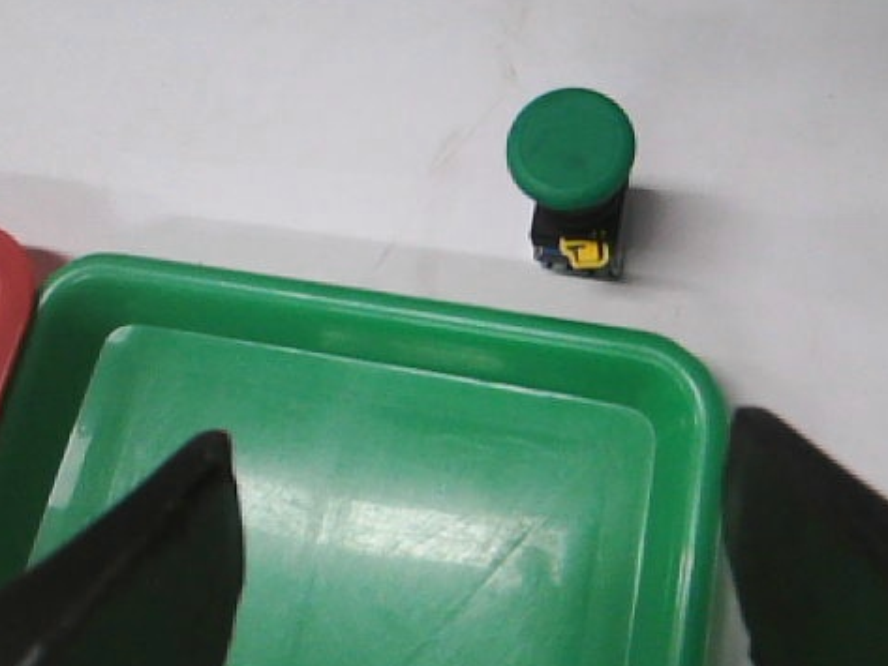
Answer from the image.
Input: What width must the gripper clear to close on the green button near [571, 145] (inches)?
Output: 1.4 in
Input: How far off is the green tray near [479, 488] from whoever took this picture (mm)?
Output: 315 mm
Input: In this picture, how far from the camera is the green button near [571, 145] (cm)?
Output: 27.1 cm
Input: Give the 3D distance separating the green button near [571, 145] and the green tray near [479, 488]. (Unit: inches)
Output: 4.9 in
